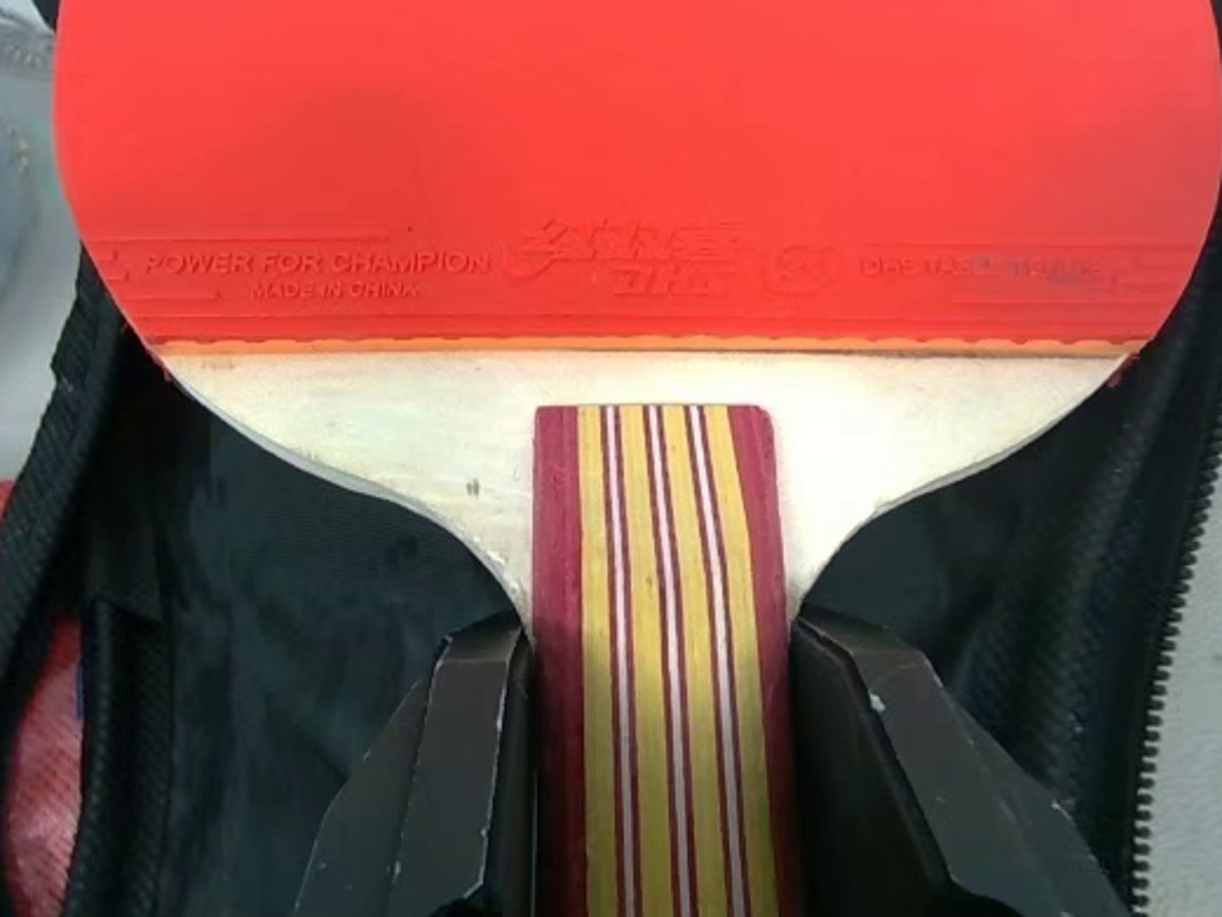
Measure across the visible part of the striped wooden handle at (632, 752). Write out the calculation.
True span ~ 2.2 cm
Edge pixels: (543, 753), (785, 751)
Span in the image = sqrt((785 - 543)**2 + (753 - 751)**2) = 242 px
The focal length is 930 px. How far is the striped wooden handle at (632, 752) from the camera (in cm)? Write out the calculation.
Distance = focal length * true span / span in the image = 930 * 2.2 / 242 = 8.5 cm
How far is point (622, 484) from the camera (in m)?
0.096
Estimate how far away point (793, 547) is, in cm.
9.6
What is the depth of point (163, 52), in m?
0.107
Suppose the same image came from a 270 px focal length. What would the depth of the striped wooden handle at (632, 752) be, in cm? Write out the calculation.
Distance = focal length * true span / span in the image = 270 * 2.2 / 242 = 2.5 cm
